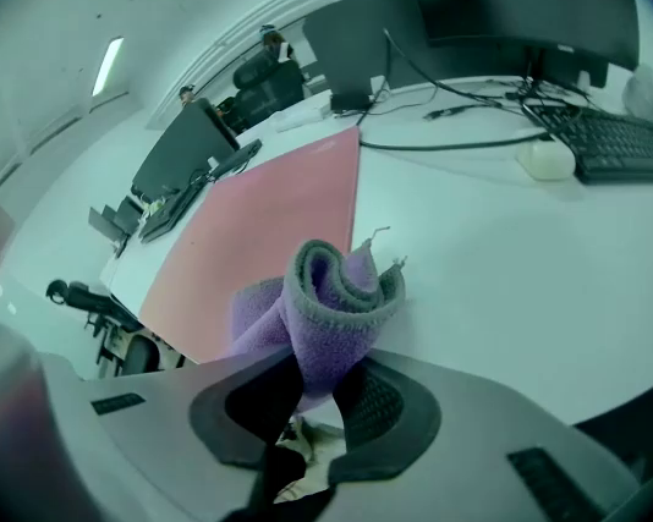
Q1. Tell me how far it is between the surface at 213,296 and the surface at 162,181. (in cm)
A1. approx 95.6 cm

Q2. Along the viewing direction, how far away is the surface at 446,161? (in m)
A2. Estimated at 0.165 m.

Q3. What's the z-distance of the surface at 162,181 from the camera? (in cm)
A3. The camera is 69.3 cm from the surface at 162,181.

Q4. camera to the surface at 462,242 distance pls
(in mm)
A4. Somewhere near 121 mm.

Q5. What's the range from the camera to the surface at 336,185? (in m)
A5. Around 0.216 m.

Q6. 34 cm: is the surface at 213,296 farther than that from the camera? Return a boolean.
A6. false

